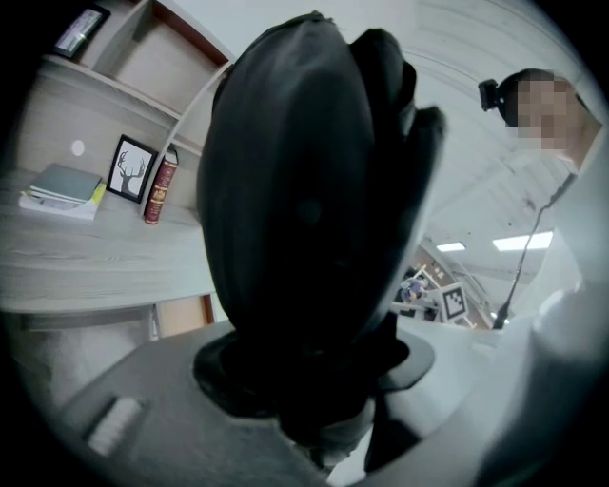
From where the picture was taken, the folded black umbrella near (x=296, y=210) is about 64 mm away.
The vector from the spot at pixel (x=248, y=253) to the folded black umbrella near (x=296, y=210) has a length of 31 mm.
The estimated depth of the spot at pixel (x=175, y=263) from the camera is 332 mm.
The estimated depth of the spot at pixel (x=230, y=243) from the camera is 66 mm.
As far as I can tell, the spot at pixel (x=432, y=265) is 3657 mm from the camera.
